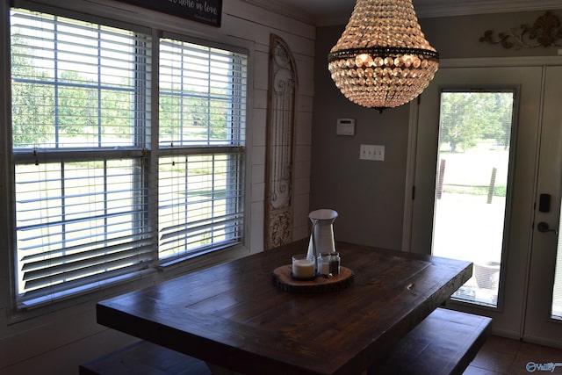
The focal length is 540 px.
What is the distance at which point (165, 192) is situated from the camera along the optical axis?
334 cm

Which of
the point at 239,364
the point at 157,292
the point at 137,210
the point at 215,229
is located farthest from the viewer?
the point at 215,229

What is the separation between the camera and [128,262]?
3113 mm

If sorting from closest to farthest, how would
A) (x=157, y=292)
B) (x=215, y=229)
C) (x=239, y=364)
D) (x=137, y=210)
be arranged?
1. (x=239, y=364)
2. (x=157, y=292)
3. (x=137, y=210)
4. (x=215, y=229)

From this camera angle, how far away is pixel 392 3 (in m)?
2.43

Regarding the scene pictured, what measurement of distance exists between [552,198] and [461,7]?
154 centimetres

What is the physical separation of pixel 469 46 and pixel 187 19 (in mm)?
2113

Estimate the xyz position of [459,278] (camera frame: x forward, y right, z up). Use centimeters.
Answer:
(282, 93, -48)

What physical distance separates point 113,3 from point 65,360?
189 cm

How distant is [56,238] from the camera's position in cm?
271

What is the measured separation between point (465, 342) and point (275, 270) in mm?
1093

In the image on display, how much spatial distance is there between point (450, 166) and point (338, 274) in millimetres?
1950

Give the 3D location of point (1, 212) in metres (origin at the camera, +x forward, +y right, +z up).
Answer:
(2.43, -1.26, -0.11)

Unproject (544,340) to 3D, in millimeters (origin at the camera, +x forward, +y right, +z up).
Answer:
(3910, 1914, -1108)

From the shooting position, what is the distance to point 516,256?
3975mm

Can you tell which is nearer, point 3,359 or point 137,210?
point 3,359

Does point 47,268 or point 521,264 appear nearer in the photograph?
point 47,268

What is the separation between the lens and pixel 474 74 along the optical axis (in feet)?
13.1

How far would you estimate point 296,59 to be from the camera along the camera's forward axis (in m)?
4.49

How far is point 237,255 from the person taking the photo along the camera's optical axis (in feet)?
13.1

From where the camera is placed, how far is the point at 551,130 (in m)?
3.80

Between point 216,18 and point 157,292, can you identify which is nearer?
point 157,292

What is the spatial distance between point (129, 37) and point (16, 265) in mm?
1342
